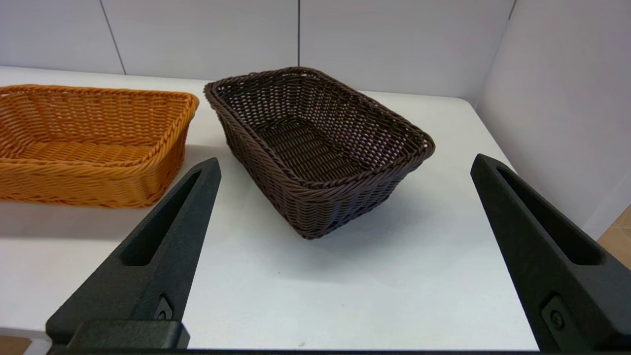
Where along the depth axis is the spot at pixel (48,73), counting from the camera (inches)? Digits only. 28.3
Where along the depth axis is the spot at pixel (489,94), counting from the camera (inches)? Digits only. 25.7
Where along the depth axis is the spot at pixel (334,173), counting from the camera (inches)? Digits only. 17.4
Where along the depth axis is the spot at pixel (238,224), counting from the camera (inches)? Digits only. 14.7
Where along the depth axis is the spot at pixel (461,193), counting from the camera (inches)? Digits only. 17.0
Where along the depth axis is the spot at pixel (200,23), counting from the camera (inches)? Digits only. 25.4
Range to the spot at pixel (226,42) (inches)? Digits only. 26.2
